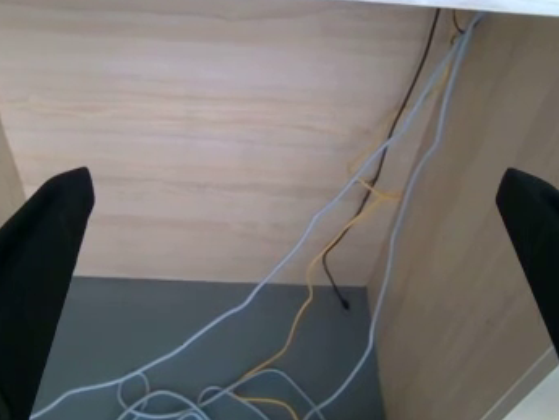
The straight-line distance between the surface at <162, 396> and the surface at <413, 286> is 0.53 m.
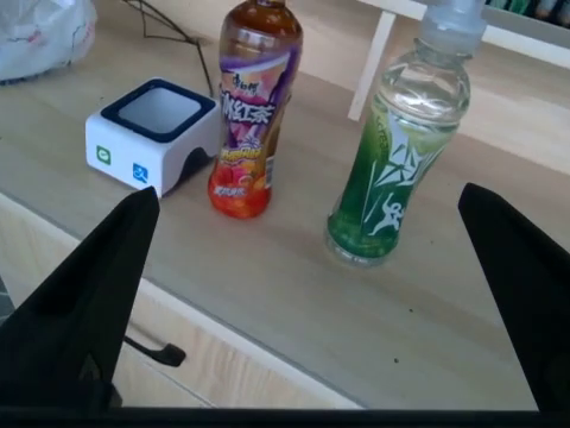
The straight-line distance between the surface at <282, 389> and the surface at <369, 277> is 0.13 m.
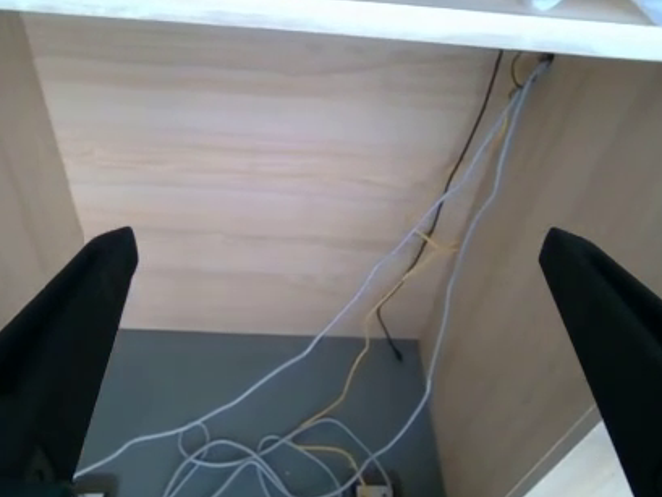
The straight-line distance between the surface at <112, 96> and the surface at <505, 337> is 0.72 m.
